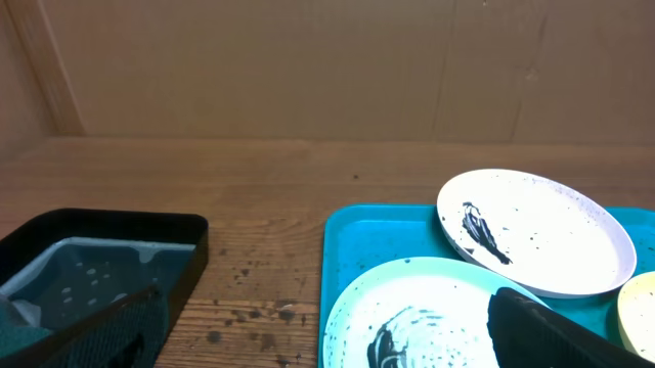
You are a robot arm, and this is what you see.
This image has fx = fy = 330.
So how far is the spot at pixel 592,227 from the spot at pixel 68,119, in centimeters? 83.6
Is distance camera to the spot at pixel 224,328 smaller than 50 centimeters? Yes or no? yes
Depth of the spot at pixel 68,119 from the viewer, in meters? 0.620
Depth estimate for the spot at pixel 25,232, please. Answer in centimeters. 32.1
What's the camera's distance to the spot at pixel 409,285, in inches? 11.9
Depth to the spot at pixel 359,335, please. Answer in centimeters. 26.4
